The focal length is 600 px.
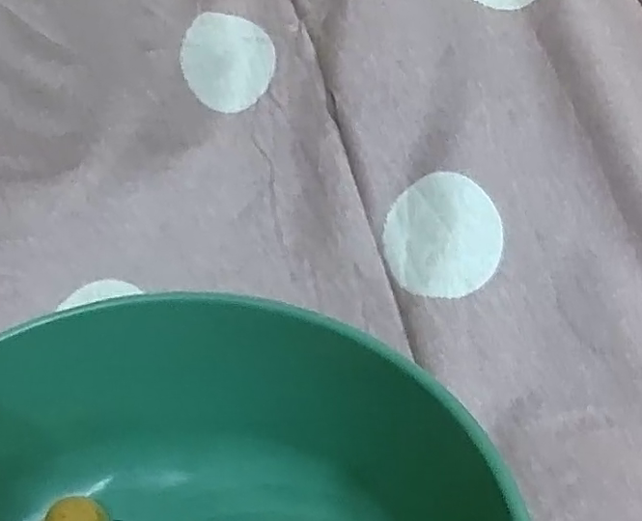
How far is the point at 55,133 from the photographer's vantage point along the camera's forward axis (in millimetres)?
326

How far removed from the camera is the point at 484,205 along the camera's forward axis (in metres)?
0.309

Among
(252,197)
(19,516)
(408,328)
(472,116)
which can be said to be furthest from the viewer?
(252,197)

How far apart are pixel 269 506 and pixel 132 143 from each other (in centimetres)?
23.7

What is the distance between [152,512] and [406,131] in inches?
9.54

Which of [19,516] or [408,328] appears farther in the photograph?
[408,328]

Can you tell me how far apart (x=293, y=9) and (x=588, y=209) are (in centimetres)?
21.4

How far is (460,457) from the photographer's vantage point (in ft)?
0.498

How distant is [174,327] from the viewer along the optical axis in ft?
0.666

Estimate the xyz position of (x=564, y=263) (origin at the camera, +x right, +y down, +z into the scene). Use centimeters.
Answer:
(12.5, -0.5, 29.3)

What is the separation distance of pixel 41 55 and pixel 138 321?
0.204m

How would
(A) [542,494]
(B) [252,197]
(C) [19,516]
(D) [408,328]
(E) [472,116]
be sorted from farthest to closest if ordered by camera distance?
(B) [252,197]
(E) [472,116]
(D) [408,328]
(A) [542,494]
(C) [19,516]

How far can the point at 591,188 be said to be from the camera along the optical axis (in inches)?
11.82

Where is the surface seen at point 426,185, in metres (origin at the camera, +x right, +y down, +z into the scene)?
(0.057, -0.043, 0.323)

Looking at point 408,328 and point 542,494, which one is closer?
point 542,494

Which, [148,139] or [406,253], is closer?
[406,253]

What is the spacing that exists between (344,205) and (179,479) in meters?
0.181

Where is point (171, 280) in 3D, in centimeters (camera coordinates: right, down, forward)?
(-8.6, 1.0, 33.7)

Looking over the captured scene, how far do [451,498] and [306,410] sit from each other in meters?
0.065

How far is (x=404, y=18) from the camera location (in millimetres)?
341

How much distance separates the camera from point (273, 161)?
0.363 meters

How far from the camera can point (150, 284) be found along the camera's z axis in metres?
0.336

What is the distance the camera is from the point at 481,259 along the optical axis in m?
0.301
